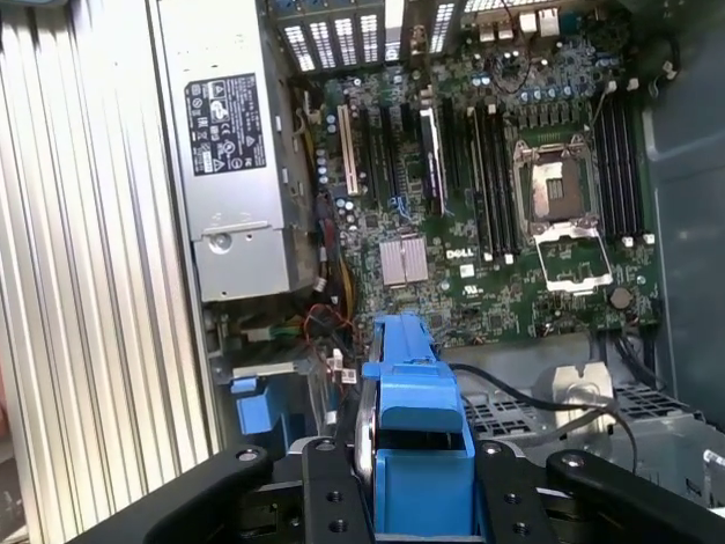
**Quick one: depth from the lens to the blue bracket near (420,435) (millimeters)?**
approximately 108 millimeters

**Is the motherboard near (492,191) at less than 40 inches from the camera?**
yep

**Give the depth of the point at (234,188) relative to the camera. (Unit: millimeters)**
approximately 319 millimeters

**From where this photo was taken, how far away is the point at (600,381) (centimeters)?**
approximately 37 centimeters

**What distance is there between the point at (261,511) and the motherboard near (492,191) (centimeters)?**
approximately 41 centimeters

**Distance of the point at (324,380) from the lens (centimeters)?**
approximately 39 centimeters

